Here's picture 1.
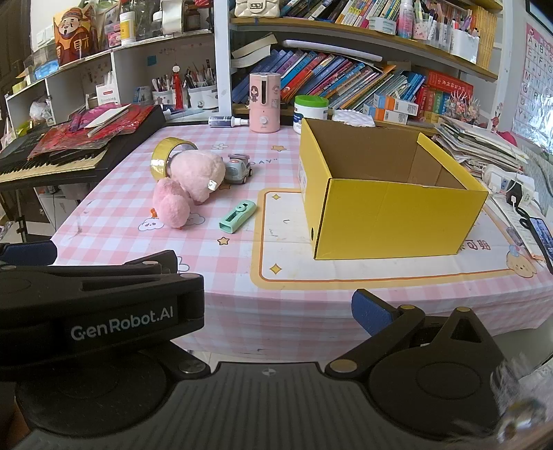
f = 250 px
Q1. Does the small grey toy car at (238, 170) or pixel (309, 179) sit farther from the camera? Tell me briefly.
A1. It would be the small grey toy car at (238, 170).

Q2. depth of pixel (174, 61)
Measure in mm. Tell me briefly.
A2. About 873 millimetres.

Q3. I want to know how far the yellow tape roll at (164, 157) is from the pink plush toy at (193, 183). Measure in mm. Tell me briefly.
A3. My estimate is 76 millimetres.

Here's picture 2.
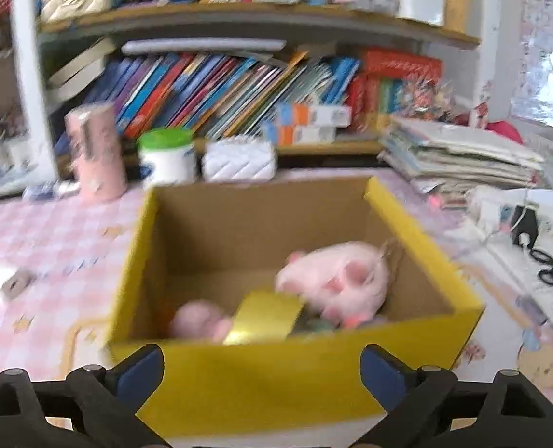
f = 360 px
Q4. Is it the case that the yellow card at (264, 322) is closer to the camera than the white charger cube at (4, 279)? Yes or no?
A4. yes

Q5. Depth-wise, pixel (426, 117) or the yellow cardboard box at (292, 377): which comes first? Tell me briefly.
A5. The yellow cardboard box at (292, 377), by the look of it.

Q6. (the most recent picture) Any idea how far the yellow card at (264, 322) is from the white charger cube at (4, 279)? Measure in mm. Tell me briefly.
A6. Just about 348 millimetres.

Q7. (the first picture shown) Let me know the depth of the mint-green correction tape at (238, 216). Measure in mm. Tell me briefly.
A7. The camera is 378 millimetres from the mint-green correction tape at (238, 216).

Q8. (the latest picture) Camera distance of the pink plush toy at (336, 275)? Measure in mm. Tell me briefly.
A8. It's roughly 335 millimetres from the lens.

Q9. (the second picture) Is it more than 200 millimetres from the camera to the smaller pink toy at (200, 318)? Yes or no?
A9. yes

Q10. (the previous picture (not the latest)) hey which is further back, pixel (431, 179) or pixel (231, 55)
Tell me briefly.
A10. I'd go with pixel (231, 55).

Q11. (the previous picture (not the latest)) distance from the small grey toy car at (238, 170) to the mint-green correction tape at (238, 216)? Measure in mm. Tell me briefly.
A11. My estimate is 116 millimetres.

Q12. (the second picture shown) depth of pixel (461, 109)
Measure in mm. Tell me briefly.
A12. 802 millimetres from the camera.

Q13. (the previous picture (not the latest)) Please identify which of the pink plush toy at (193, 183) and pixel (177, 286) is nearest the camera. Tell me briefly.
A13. I'd say pixel (177, 286).

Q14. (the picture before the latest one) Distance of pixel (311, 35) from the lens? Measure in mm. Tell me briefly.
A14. It's roughly 656 millimetres from the lens.

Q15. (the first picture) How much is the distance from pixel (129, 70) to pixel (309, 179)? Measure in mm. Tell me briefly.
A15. Just about 909 millimetres.

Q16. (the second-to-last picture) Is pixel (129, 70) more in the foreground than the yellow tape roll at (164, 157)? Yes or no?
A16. no

